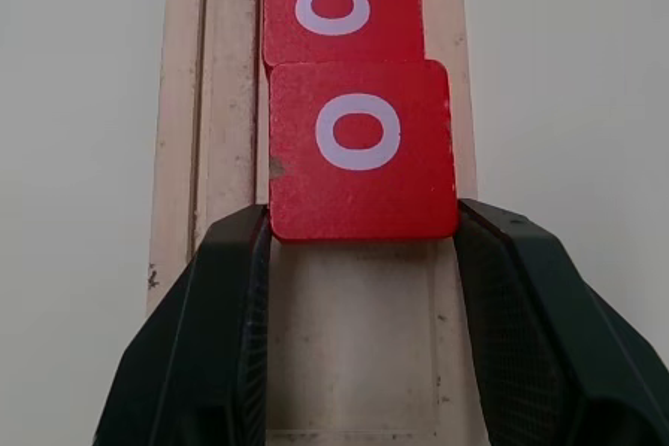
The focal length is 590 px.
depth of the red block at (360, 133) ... 9.3 cm
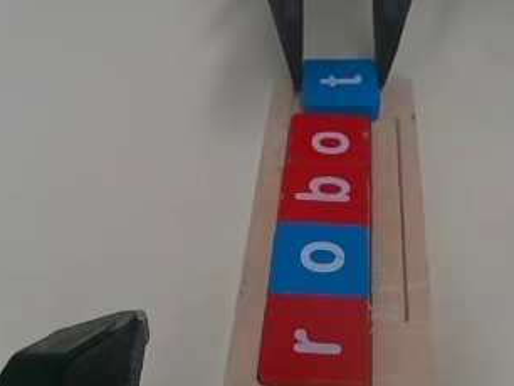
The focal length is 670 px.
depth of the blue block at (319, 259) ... 23.3 cm
